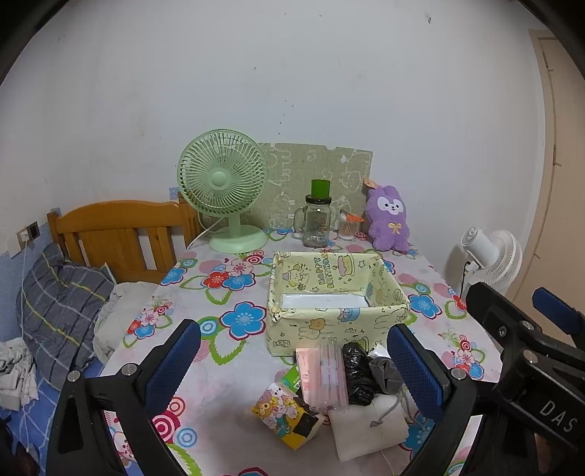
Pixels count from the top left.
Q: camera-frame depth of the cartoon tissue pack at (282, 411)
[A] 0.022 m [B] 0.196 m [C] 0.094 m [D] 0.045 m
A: B
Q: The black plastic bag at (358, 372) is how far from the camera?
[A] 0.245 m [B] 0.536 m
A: A
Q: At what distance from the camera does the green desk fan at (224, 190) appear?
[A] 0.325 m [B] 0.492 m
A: B
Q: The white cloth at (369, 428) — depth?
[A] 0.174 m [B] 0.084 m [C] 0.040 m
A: A
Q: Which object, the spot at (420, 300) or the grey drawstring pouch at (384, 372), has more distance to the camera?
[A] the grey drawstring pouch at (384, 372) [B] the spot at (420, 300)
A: B
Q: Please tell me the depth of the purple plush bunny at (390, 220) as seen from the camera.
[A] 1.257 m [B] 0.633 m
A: B
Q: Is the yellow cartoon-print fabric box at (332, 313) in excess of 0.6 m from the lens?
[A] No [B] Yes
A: A
